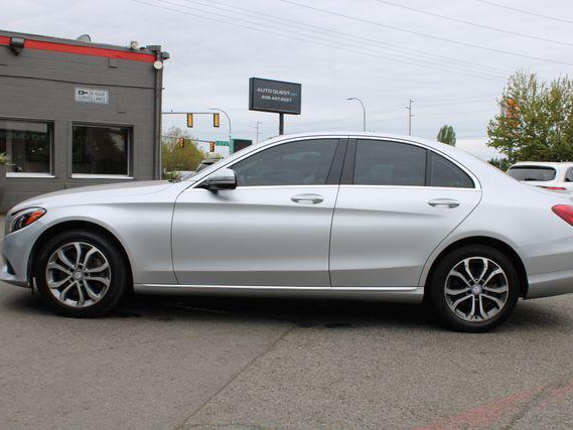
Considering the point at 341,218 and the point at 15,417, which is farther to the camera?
the point at 341,218

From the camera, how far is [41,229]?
530 cm

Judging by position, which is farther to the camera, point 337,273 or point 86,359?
point 337,273

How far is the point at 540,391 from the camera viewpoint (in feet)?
12.7

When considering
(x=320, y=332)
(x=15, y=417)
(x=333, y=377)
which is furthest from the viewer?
(x=320, y=332)

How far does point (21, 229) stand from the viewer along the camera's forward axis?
5.38 m

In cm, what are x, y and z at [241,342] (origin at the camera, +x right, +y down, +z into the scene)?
(-33, 94, 481)

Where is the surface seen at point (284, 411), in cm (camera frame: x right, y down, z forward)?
(-1, 105, 352)

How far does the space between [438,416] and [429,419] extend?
0.07 metres

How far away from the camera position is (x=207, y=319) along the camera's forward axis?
216 inches

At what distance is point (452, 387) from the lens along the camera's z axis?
393 centimetres

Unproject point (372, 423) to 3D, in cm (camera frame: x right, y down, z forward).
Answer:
(44, 108, 338)

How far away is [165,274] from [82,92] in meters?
13.4

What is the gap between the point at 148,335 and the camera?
4939mm

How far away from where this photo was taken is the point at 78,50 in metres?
17.2

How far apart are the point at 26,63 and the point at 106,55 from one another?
2038 millimetres

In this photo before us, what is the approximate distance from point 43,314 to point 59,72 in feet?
42.7

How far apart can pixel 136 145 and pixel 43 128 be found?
7.92ft

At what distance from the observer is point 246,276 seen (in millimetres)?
5189

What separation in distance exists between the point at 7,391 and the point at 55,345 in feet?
2.91

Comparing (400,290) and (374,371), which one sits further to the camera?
(400,290)

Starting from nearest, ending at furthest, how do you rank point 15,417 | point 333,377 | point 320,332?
1. point 15,417
2. point 333,377
3. point 320,332

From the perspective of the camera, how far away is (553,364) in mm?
4444
